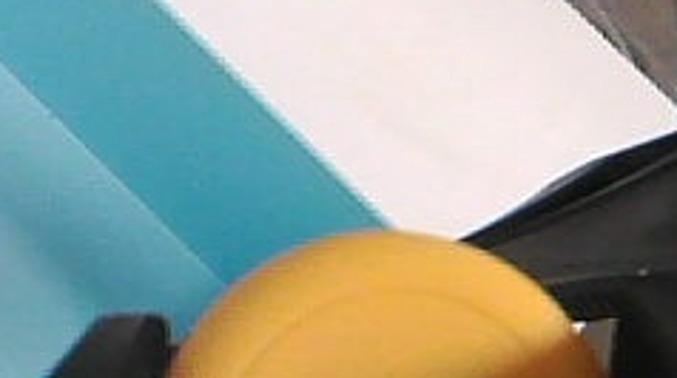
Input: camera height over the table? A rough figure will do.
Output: 54 centimetres
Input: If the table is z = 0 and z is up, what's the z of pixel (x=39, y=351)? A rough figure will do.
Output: 0 centimetres
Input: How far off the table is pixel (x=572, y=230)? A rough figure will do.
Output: 44 centimetres
